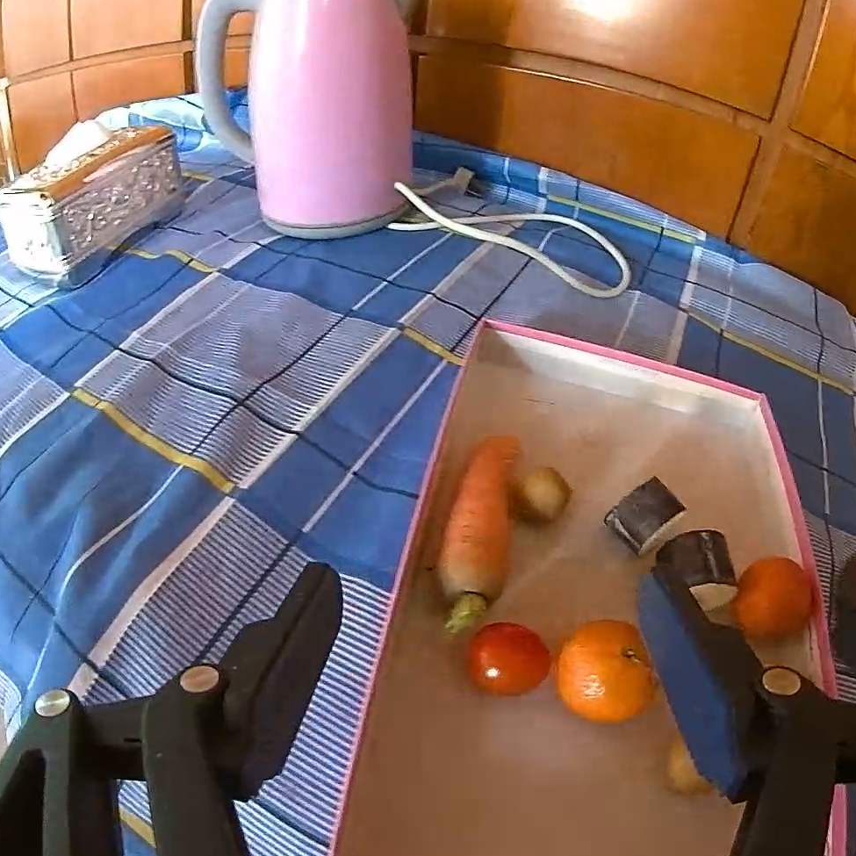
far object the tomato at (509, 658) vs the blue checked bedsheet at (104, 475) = The blue checked bedsheet.
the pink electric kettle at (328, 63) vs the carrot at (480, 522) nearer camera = The carrot.
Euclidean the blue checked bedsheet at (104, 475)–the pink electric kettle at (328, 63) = 327 millimetres.
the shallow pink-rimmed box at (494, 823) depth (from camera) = 154 millimetres.
